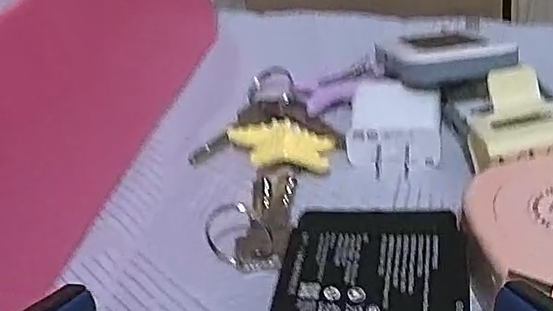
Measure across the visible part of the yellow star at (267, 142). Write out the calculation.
Physical span ≈ 5.0 cm
Edges: (229, 139), (332, 149)
Span in the image = √((332 − 229)² + (149 − 139)²) = 103 px
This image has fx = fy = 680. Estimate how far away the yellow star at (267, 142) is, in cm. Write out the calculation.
Distance = focal length × physical span ÷ span in the image = 680 × 5.0 ÷ 103 = 33.0 cm
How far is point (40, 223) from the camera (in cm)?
25.7
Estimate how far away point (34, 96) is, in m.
0.250
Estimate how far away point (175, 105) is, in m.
0.381
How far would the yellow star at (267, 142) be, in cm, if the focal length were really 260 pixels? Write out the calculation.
Distance = focal length × physical span ÷ span in the image = 260 × 5.0 ÷ 103 = 12.6 cm
